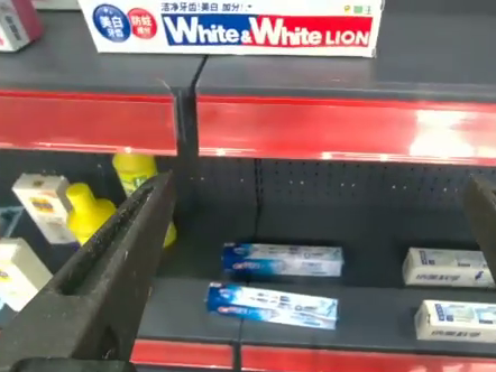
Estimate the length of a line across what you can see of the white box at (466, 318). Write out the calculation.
Actual size ≈ 5.8 cm
Edges: (465, 340), (467, 302)
Apparent size = sqrt((467 - 465)^2 + (340 - 302)^2) = 38 px
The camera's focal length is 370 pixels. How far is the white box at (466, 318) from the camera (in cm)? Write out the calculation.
Depth = focal length * actual size / apparent size = 370 * 5.8 / 38 = 56.5 cm
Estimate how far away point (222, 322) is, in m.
0.569
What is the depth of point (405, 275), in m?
0.625
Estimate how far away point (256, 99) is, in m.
0.240
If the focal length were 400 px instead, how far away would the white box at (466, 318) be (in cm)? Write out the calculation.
Depth = focal length * actual size / apparent size = 400 * 5.8 / 38 = 61.1 cm
